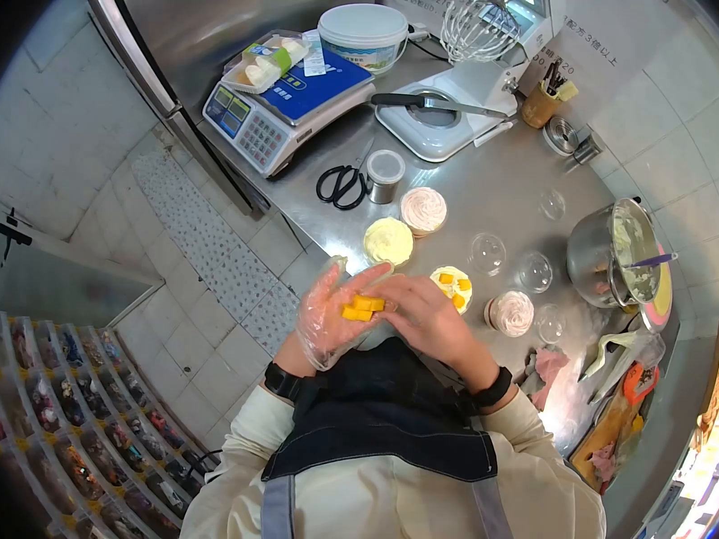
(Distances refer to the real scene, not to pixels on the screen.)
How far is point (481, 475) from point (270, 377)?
28.1 cm

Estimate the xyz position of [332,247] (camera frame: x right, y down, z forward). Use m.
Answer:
(-0.053, -0.043, 0.548)

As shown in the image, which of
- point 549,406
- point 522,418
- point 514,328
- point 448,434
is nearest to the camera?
point 448,434

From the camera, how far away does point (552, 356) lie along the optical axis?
0.497 metres

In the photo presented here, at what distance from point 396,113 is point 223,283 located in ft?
3.715

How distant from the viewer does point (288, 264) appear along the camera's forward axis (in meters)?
1.326

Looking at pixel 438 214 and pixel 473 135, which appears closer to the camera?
pixel 438 214

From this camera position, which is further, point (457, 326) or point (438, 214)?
point (438, 214)

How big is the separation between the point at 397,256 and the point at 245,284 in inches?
40.86

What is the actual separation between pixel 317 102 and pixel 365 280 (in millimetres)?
367

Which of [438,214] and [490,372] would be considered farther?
[438,214]

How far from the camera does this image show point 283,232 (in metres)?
1.356

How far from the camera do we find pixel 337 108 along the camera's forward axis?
514 mm

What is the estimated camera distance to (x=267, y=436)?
0.304 meters

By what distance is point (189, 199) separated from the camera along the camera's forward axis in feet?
4.409

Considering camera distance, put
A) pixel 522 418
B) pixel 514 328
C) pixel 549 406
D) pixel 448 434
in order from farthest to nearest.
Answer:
pixel 549 406
pixel 514 328
pixel 522 418
pixel 448 434

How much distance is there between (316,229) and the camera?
0.554 metres

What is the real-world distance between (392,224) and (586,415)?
0.736 meters

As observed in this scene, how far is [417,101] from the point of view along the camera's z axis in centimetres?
53.8

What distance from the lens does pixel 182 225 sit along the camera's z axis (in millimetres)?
1304

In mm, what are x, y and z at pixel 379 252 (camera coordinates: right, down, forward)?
(33, -28, 449)

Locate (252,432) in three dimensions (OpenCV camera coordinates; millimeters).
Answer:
(-147, 218, 305)

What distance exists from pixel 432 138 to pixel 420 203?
22.4cm
